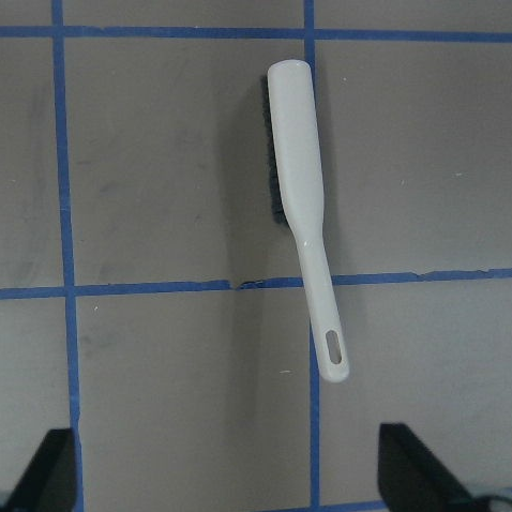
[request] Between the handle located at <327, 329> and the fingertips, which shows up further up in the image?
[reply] the handle located at <327, 329>
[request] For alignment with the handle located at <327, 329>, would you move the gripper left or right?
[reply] right
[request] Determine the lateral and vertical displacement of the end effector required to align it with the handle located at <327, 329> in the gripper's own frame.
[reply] right 4.1 inches and down 1.0 inches
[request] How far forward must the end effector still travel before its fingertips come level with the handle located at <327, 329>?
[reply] approx. 10.0 inches
